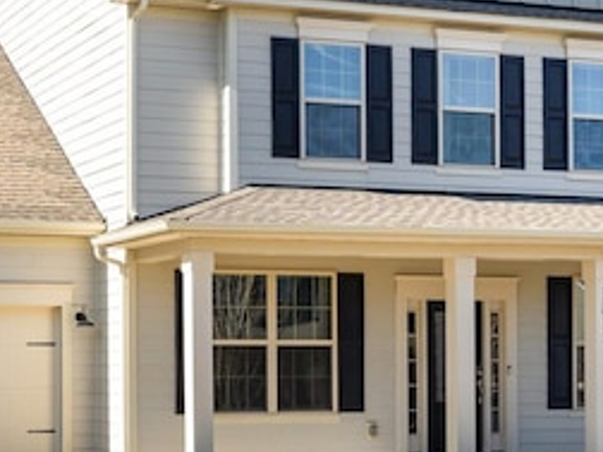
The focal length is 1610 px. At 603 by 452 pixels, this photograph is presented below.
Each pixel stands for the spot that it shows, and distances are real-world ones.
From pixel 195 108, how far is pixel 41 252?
9.13 ft

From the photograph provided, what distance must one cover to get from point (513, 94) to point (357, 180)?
8.76ft

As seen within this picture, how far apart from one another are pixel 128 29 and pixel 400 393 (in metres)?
5.88

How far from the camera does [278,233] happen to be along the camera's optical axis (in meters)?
17.9

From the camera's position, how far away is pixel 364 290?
20.9 m

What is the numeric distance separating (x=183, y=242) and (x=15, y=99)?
21.2 feet

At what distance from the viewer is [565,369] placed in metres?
22.2

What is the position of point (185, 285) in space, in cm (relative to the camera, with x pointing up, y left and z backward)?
(-67, 130, -1809)

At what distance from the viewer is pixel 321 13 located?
20233 millimetres

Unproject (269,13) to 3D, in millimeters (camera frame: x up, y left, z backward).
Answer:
(2659, 402, -20028)

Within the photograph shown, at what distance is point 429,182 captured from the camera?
2107cm

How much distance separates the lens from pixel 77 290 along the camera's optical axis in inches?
816

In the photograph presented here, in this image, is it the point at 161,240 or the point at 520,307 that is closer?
the point at 161,240

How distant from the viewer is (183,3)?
64.8 feet

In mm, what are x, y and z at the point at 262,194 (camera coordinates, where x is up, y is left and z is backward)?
(375, 476, -19396)

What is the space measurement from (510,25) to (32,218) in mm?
6767

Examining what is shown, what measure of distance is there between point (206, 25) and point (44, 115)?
397cm

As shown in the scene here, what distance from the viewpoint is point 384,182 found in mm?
20736

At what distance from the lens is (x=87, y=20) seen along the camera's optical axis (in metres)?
21.0
